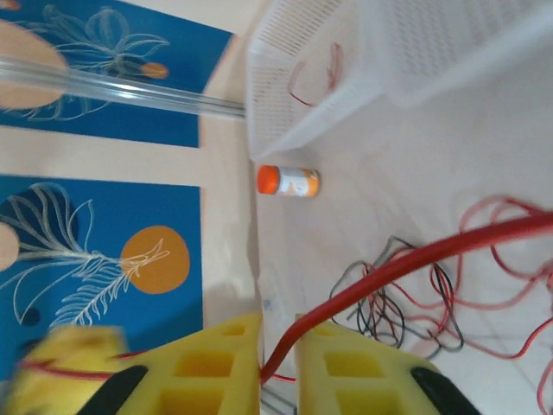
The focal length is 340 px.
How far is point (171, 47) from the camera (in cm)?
73.4
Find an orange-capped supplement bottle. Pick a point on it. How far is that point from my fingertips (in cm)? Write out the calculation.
Where the fingertips would meet: pixel (279, 328), depth ≈ 9.4 cm
Orange-capped supplement bottle: pixel (275, 181), depth ≈ 58.1 cm
Forward = object depth - fingertip depth = 58.1 - 9.4 = 48.7 cm
Right of the fingertips ≈ -0.1 cm
Down from the fingertips ≈ -7.9 cm
Distance = √(forward² + right² + down²) = √(48.7² + (-0.1)² + (-7.9)²) = 49.3 cm
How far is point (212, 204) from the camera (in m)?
0.91
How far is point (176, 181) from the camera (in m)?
0.88
